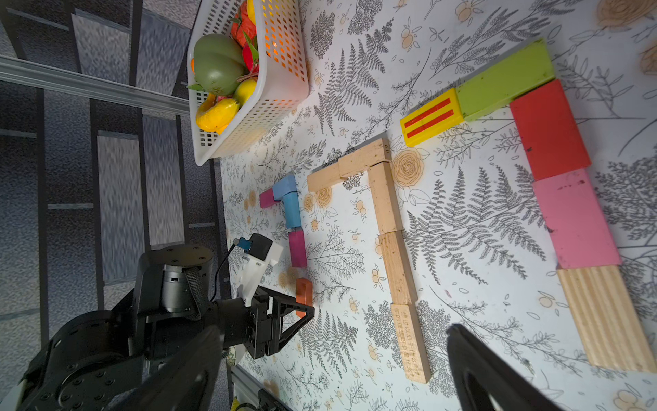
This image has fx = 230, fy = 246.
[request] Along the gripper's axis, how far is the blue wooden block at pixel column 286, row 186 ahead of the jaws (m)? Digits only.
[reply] 0.330
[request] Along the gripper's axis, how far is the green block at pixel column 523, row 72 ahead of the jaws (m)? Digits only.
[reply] 0.137
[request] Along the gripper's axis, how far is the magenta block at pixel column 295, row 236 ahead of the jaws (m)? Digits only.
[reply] 0.281
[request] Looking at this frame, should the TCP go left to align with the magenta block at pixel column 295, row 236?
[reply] yes
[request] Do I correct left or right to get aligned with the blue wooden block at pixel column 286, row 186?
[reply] left
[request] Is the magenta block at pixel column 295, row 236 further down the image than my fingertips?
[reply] no
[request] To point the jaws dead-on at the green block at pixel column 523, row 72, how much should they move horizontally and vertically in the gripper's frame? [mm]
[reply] right by 144 / up by 96
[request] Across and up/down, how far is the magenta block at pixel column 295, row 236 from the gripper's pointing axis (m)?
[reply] left by 0.067 / down by 0.137
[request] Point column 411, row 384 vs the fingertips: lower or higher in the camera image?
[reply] lower
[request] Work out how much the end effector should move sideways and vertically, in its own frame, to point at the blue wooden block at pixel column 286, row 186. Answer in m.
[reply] left by 0.087 / down by 0.068
